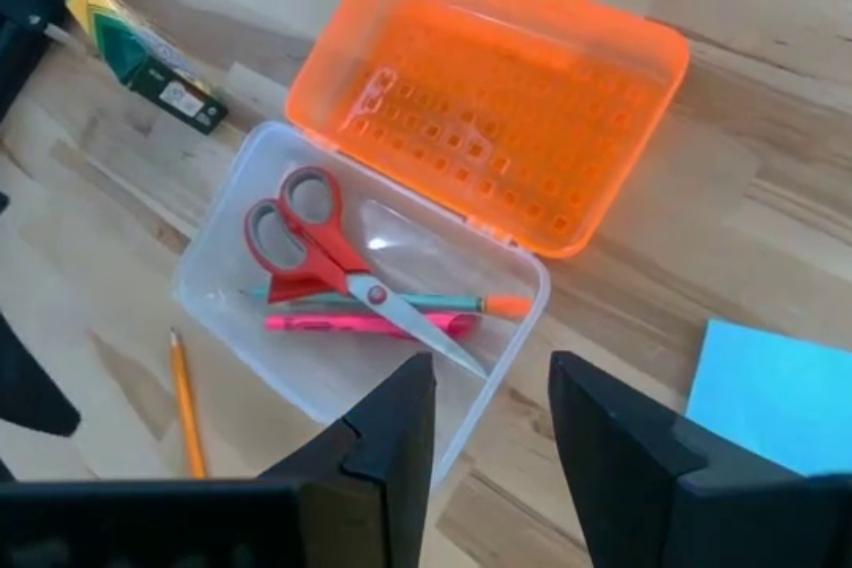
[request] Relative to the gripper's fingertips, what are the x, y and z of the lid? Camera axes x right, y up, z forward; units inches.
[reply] (0.5, 5.4, 8.3)
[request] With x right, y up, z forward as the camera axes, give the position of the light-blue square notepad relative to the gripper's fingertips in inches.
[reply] (5.8, -1.3, 5.1)
